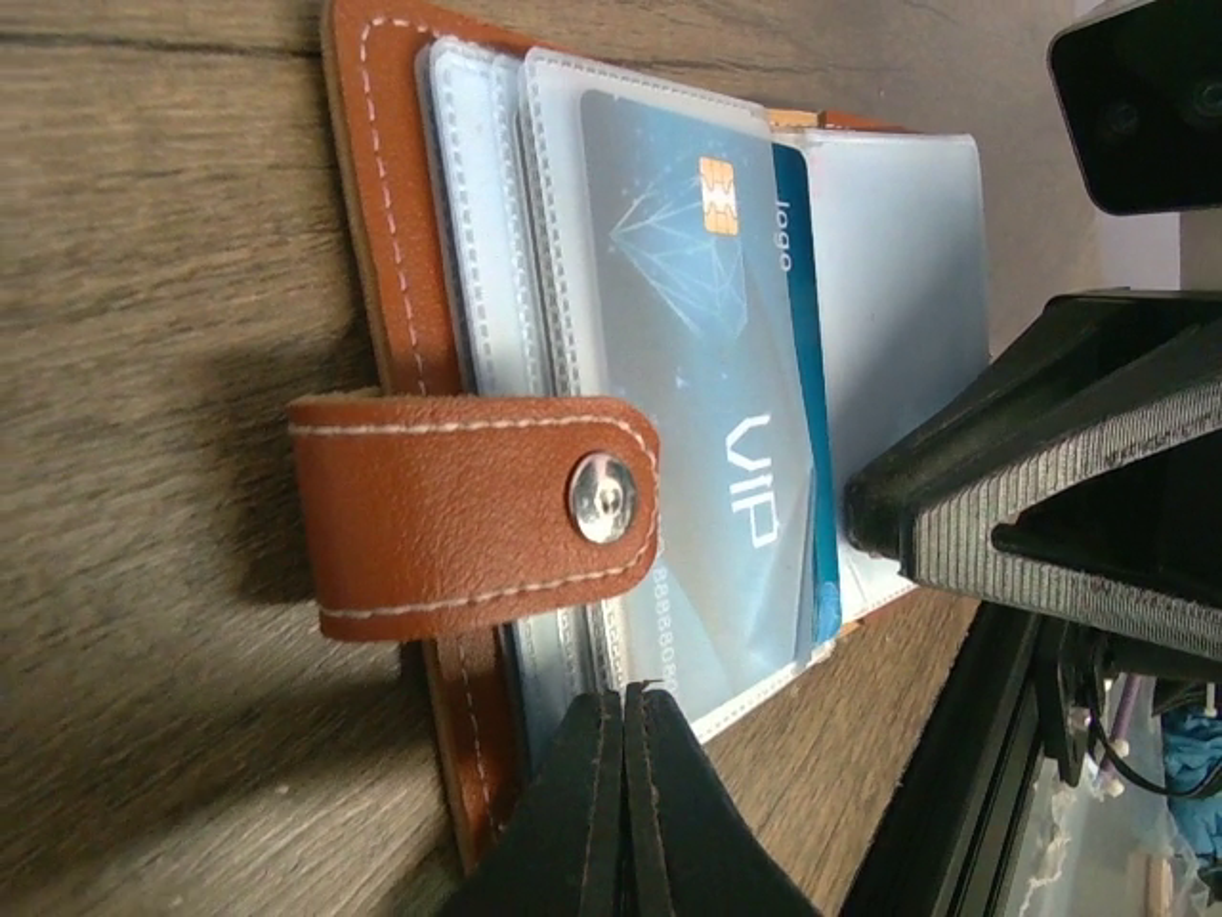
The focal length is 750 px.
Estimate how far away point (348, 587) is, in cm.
6.5
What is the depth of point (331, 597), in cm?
6.5
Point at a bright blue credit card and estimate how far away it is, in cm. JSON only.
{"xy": [697, 276], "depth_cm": 10.7}
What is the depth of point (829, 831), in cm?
16.4
